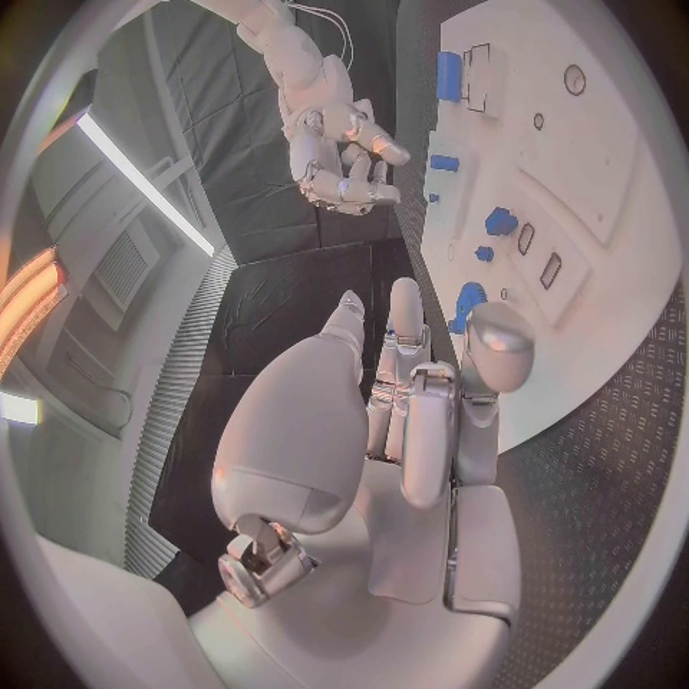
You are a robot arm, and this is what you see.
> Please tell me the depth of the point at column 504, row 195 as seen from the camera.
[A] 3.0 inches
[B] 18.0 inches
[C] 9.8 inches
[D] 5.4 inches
[D]
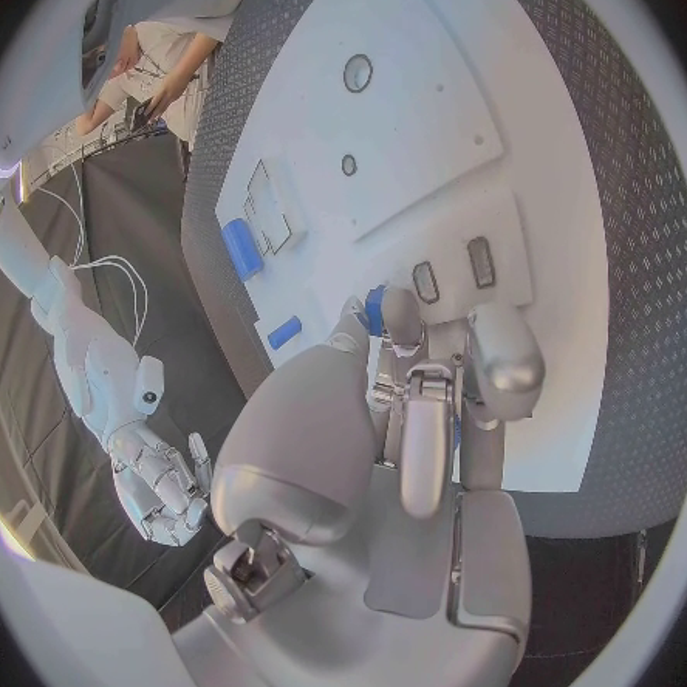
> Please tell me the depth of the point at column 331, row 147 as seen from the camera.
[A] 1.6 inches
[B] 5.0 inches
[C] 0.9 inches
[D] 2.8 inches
[B]
